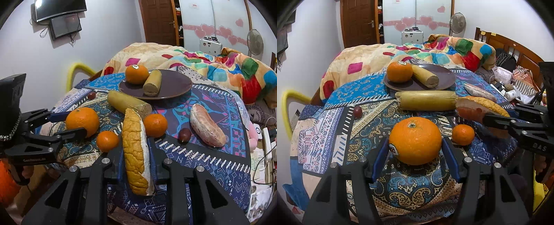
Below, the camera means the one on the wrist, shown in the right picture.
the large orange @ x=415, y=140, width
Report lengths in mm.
57 millimeters
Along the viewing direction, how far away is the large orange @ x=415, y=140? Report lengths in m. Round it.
0.10 meters
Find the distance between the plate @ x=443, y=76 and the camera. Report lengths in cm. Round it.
29 centimeters
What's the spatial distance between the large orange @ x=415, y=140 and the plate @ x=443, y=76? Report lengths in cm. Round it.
24 centimeters
